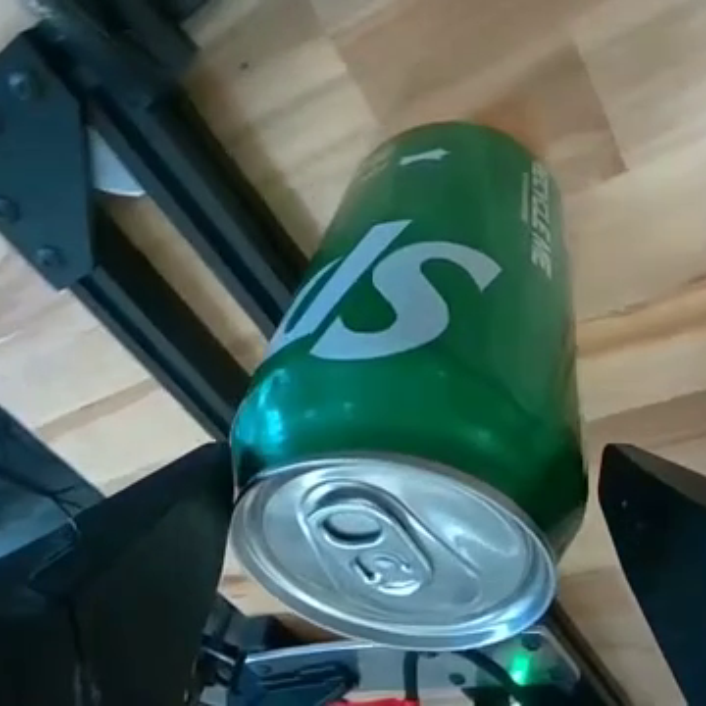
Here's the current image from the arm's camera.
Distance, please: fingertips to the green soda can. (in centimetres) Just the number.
2.1

